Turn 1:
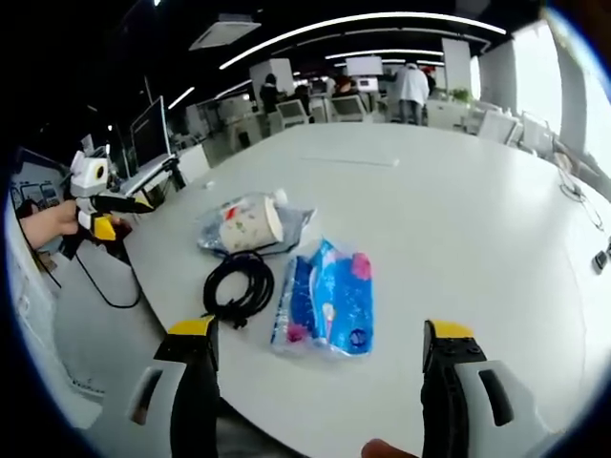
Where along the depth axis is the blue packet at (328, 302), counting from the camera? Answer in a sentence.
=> The distance between the lens and the blue packet at (328, 302) is 20.8 centimetres.
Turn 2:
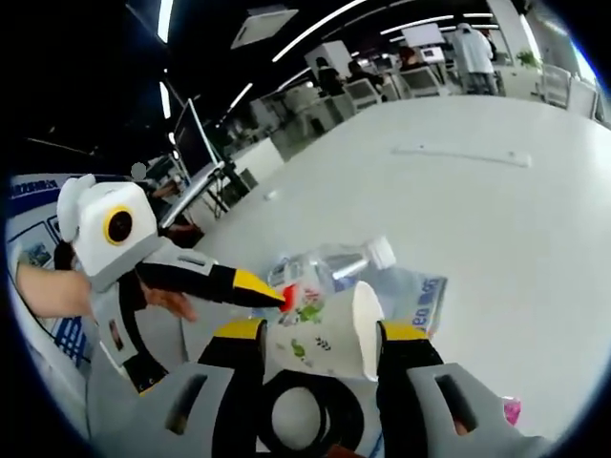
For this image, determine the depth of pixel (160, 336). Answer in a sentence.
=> Pixel (160, 336) lies at roughly 31.5 centimetres from the camera.
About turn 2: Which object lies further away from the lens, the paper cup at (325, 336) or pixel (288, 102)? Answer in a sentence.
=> In terms of distance to the camera, between the paper cup at (325, 336) and pixel (288, 102) the larger belongs to pixel (288, 102).
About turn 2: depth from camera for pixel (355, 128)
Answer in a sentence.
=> Relative to the camera, pixel (355, 128) sits at a depth of 67.8 centimetres.
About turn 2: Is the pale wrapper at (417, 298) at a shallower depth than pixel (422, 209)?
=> Yes.
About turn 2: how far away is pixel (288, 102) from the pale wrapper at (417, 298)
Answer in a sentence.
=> The 3D distance between the pale wrapper at (417, 298) and pixel (288, 102) comes to 555.8 centimetres.
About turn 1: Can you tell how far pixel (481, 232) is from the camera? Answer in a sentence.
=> The estimated depth of pixel (481, 232) from the camera is 25.7 centimetres.
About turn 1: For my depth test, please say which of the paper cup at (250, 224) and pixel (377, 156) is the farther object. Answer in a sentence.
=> From the camera's viewpoint, the farther of the paper cup at (250, 224) and pixel (377, 156) is pixel (377, 156).
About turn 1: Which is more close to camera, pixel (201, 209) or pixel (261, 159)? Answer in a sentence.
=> Comparing pixel (201, 209) and pixel (261, 159), the smaller distance from the camera belongs to pixel (201, 209).
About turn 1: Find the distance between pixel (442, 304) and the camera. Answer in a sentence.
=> Pixel (442, 304) lies at roughly 19.1 centimetres from the camera.
